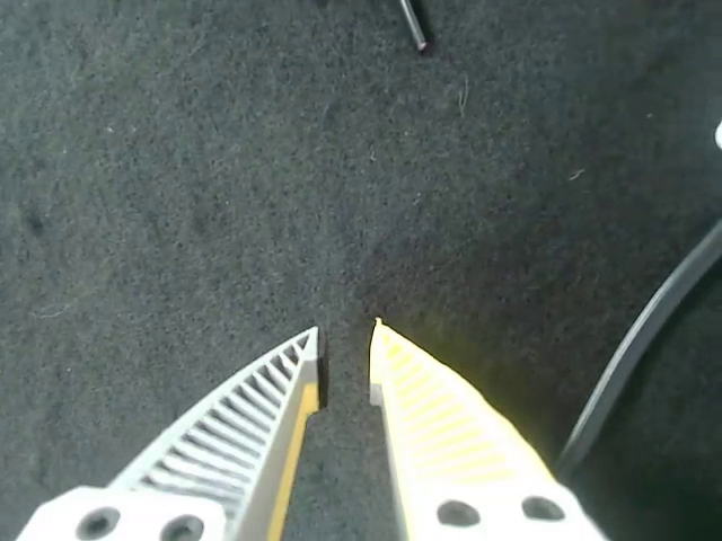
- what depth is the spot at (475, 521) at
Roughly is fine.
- about 3 in
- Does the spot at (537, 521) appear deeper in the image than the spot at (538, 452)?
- no
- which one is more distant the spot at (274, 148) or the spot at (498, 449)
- the spot at (274, 148)
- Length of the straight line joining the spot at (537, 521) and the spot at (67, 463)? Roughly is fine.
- about 6 in
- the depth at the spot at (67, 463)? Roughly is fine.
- about 7 in
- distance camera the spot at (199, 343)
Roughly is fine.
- about 6 in
